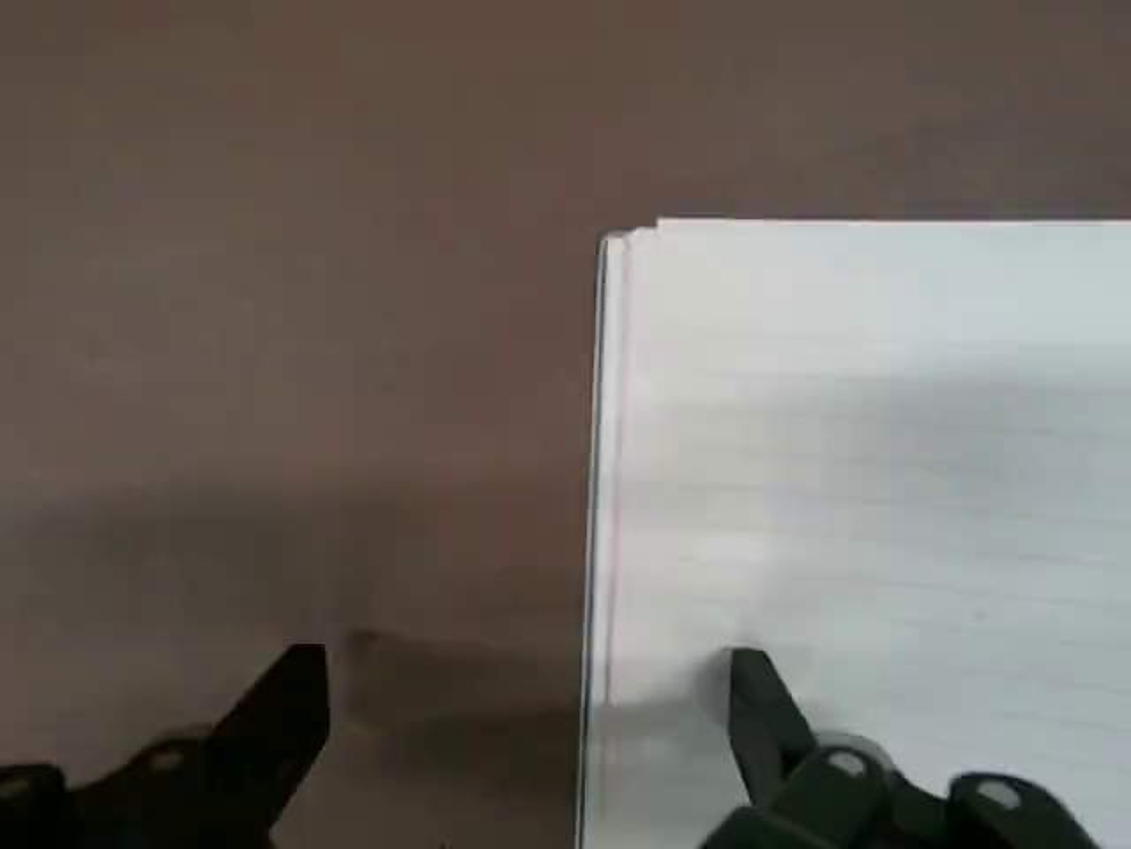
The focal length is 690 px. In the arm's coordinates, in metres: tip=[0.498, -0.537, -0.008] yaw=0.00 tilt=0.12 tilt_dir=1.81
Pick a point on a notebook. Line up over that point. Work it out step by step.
Notebook: at (861, 425)
Spot straight below the gripper: (532, 656)
Offset right in the picture ≈ 0.069 m
Offset up in the picture ≈ 0.052 m
Picture right, in the arm's axes = (cos(yaw), sin(yaw)) = (cos(0.00), sin(0.00)) = (1.000, 0.000)
Picture up, in the arm's axes = (-sin(yaw), cos(yaw)) = (0.000, 1.000)
Move = offset right · picture right + offset up · picture up = 0.069 · (1.000, 0.000) + 0.052 · (0.000, 1.000) = (0.069, 0.052) m
New position = tip + move = (0.498, -0.537) + (0.069, 0.052) = (0.567, -0.485) m
Distance to move = √(0.069² + 0.052²) = 0.086 m
Lined up already (within 0.02 m)? 0.086 ≥ 0.02, so no
